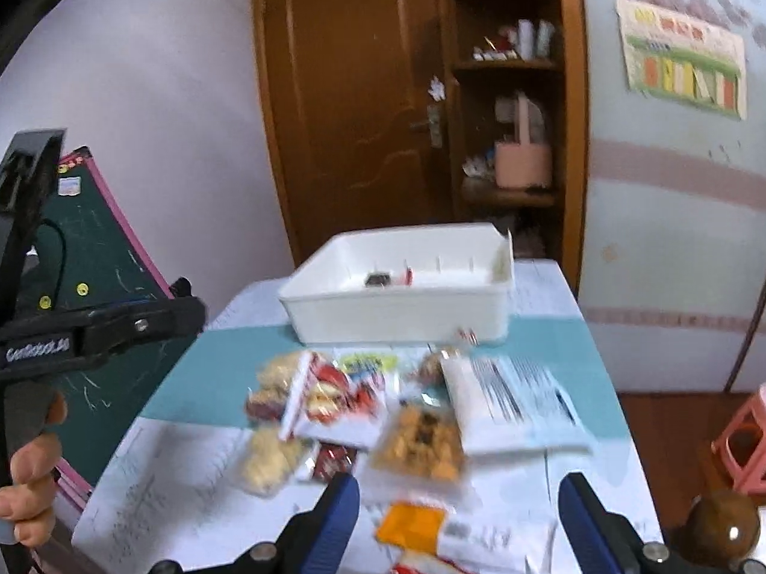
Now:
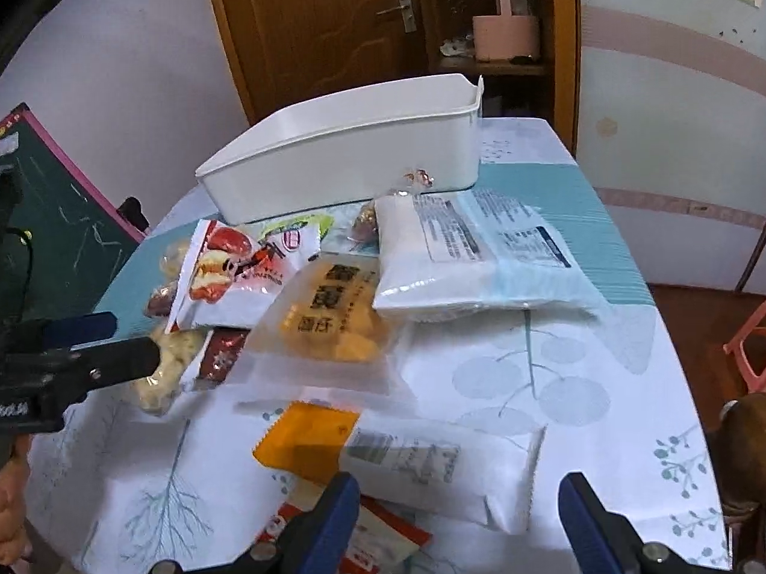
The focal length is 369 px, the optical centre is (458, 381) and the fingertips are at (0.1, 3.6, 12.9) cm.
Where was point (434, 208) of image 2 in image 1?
[487, 375]
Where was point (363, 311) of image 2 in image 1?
[447, 447]
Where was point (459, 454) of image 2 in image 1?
[510, 533]
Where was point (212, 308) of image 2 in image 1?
[327, 429]
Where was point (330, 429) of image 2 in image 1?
[429, 520]
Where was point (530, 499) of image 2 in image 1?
[551, 558]
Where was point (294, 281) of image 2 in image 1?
[392, 419]
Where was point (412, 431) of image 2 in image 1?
[481, 521]
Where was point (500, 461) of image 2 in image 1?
[533, 537]
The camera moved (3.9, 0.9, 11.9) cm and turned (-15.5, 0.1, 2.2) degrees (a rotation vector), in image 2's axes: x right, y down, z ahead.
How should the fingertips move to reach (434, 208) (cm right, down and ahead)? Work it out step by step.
In image 1: (487, 375)
Lens distortion: too large to triangulate
Estimated depth ≈ 21.8 cm
Right of the camera ≈ -1.5 cm
Down from the camera ≈ -11.1 cm
Offset = (right, down, depth) - fingertips = (-1.5, -11.1, 21.8) - (0.1, 3.6, 12.9) = (-1.6, -14.7, 8.9) cm
Between the fingers? no
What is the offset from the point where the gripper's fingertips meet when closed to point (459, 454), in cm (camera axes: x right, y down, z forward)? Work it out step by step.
In image 1: (510, 533)
Lens distortion: too large to triangulate
Estimated depth ≈ 14.8 cm
Right of the camera = (x - centre x) · depth / focal length = (459 - 458) · 14.8 / 369 = 0.0 cm
Down from the camera = (y - centre y) · depth / focal length = (454 - 381) · 14.8 / 369 = 2.9 cm
Offset = (right, down, depth) - fingertips = (0.0, 2.9, 14.8) - (0.1, 3.6, 12.9) = (-0.1, -0.7, 1.9) cm
Between the fingers? no
